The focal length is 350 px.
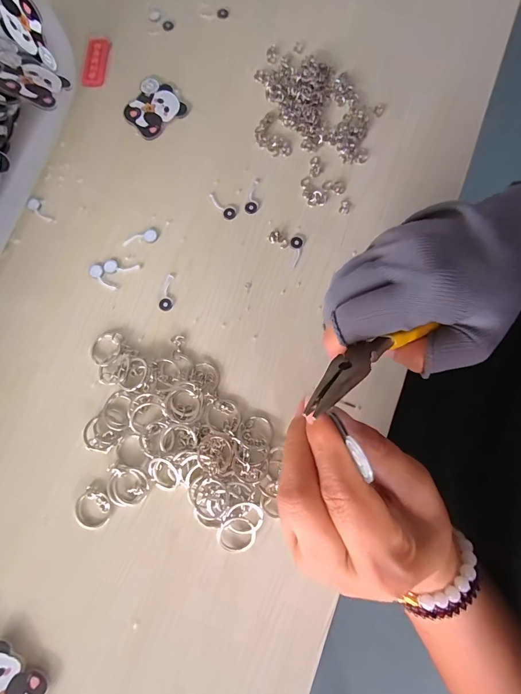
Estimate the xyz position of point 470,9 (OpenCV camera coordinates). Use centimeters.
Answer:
(24.1, -38.8, 40.0)

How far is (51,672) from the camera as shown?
0.220 meters

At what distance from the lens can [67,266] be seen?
275mm

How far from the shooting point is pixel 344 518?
0.453ft

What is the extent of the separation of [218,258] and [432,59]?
1.481ft

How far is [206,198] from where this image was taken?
0.279m

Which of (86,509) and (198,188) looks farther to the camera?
(198,188)

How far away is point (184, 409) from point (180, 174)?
189 millimetres

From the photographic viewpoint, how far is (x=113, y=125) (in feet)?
0.960

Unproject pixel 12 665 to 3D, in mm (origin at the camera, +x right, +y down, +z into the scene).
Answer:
(-154, 198, 217)

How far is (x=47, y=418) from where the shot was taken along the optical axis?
0.248 metres

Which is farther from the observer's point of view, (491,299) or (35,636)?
(35,636)

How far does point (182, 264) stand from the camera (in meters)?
0.271

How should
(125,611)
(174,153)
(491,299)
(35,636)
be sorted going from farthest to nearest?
(174,153), (125,611), (35,636), (491,299)

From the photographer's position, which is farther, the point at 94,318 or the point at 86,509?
the point at 94,318

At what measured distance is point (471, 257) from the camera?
0.523 ft

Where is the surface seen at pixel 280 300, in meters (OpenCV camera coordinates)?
(0.015, -0.035, 0.261)

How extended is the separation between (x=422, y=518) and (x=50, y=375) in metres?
0.256

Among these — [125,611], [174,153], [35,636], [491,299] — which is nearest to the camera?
[491,299]

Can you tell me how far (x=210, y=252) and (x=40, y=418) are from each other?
0.174 m

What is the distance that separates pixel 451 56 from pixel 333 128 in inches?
12.88

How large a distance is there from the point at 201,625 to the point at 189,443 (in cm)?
14.7

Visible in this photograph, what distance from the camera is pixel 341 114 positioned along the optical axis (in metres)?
0.287
